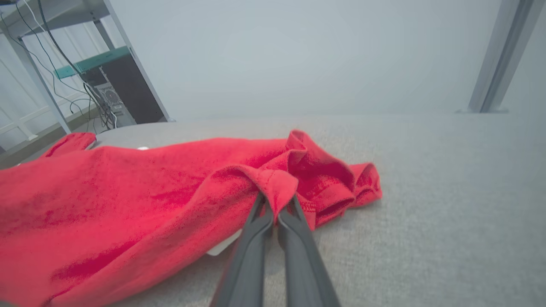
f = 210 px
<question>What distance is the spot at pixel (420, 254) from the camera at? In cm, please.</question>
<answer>12.4 cm.</answer>
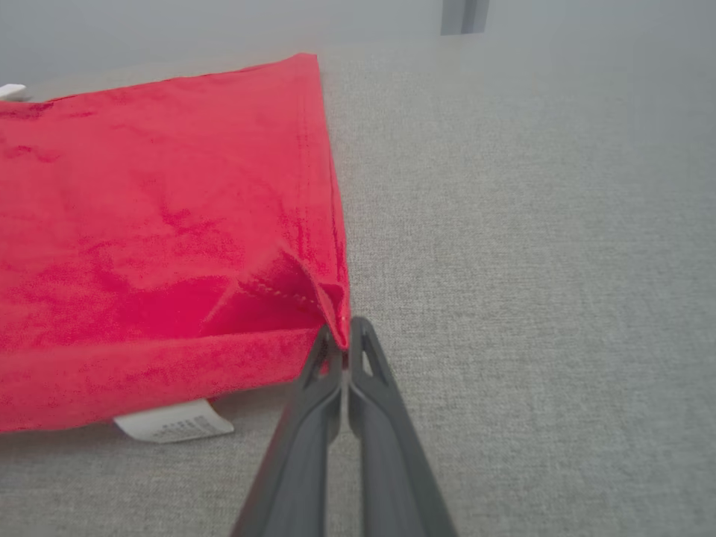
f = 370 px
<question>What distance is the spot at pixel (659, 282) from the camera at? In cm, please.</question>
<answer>15.3 cm.</answer>
